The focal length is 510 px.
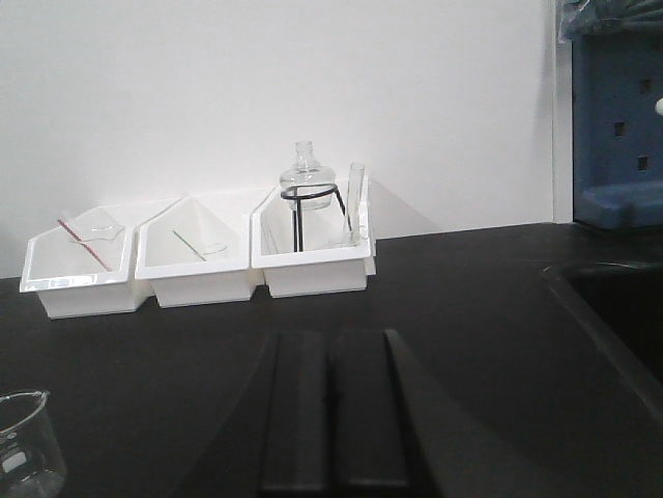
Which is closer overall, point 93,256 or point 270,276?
point 270,276

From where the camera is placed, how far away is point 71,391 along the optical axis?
1.664 ft

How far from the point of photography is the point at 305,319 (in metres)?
0.607

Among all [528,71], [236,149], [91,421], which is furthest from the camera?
[236,149]

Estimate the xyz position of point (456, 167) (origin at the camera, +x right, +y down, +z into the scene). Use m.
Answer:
(0.204, -0.105, 0.836)

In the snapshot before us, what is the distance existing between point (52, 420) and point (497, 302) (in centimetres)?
47.0

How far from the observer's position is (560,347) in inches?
19.13

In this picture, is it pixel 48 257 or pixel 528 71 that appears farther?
pixel 528 71

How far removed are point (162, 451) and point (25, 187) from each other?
2.222 feet

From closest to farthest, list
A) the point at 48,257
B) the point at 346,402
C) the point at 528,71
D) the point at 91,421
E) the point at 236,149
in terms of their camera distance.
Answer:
the point at 346,402
the point at 91,421
the point at 48,257
the point at 528,71
the point at 236,149

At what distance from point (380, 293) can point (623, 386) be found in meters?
0.294

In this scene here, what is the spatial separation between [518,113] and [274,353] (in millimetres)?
792

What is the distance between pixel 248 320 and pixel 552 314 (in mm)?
344

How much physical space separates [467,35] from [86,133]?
0.635 meters

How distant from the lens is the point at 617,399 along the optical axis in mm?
404

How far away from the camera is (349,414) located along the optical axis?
0.280 ft

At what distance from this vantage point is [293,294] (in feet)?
2.230

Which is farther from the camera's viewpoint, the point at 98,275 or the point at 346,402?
the point at 98,275

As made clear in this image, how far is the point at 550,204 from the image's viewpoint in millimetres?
839

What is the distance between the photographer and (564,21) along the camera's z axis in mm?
686

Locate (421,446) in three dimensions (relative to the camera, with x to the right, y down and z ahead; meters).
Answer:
(0.013, 0.030, 0.072)

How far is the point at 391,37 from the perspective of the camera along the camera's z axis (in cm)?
78.8

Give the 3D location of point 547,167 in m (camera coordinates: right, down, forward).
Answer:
(0.346, -0.103, 0.823)
